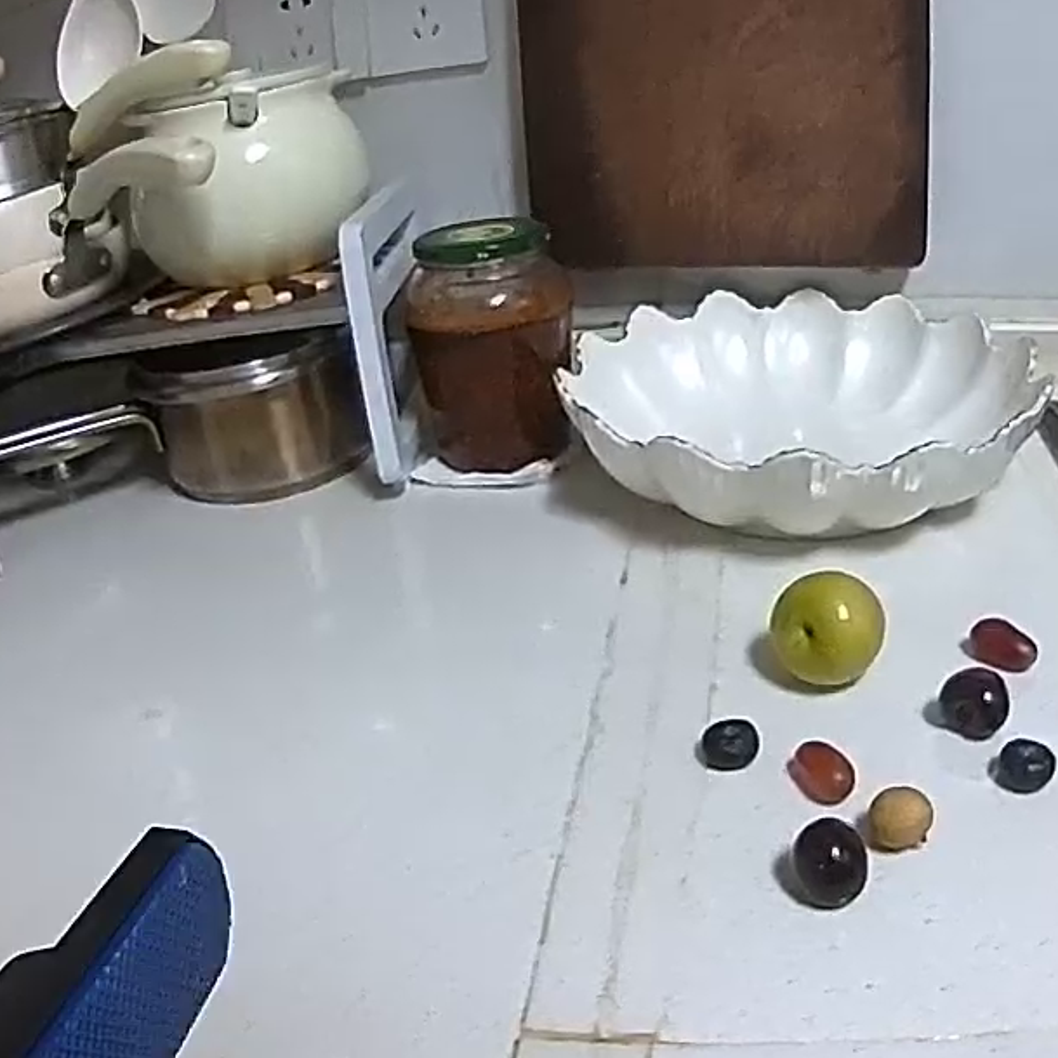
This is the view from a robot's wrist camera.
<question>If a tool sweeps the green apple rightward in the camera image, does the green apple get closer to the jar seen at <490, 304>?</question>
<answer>no</answer>
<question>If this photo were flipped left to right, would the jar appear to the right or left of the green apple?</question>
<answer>right</answer>
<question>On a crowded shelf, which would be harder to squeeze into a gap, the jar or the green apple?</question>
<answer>the jar</answer>
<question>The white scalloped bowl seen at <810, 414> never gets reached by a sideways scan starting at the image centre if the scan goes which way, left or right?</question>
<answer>left</answer>
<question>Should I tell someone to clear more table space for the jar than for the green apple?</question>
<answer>yes</answer>
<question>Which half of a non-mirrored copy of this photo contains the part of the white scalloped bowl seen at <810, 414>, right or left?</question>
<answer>right</answer>
